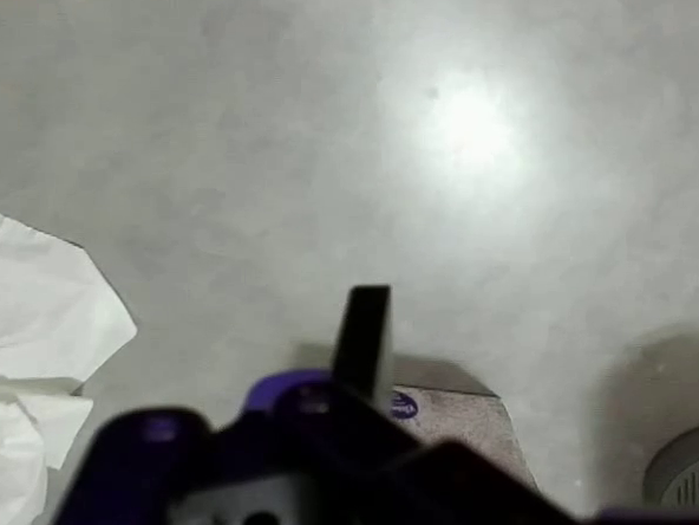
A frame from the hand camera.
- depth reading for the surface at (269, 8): 18.9 inches
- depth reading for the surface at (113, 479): 4.1 inches
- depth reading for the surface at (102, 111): 19.8 inches
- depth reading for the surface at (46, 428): 23.8 inches
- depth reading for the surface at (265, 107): 20.1 inches
